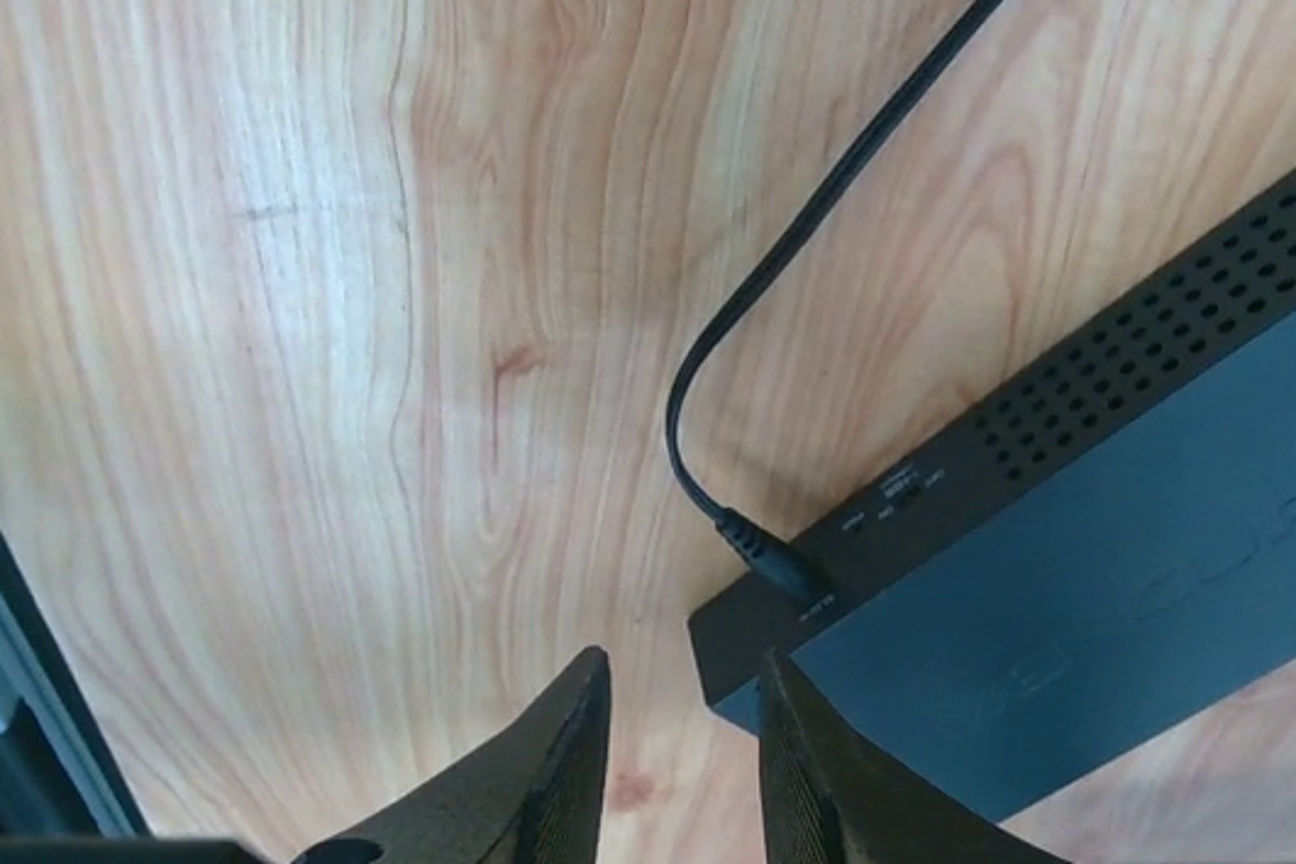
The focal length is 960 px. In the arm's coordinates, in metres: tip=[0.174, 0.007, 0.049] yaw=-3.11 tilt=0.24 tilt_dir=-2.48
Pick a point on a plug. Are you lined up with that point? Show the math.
Plug: pixel (765, 557)
Going straight down, the gripper lands at: (638, 503)
Offset right in the image ~ 0.021 m
Offset up in the image ~ -0.003 m
Image right, in the arm's axes = (cos(yaw), sin(yaw)) = (cos(-3.11), sin(-3.11)) = (-1.000, -0.032)
Image up, in the arm's axes = (-sin(yaw), cos(yaw)) = (0.032, -1.000)
Move = offset right * image right + offset up * image up = 0.021 * (-1.000, -0.032) + (-0.003) * (0.032, -1.000) = (-0.021, 0.002) m
New position = tip + move = (0.174, 0.007) + (-0.021, 0.002) = (0.153, 0.009) m
Distance to move = sqrt((-0.021)**2 + 0.002**2) = 0.021 m
Lined up (within 0.02 m)? 0.021 >= 0.02, so no
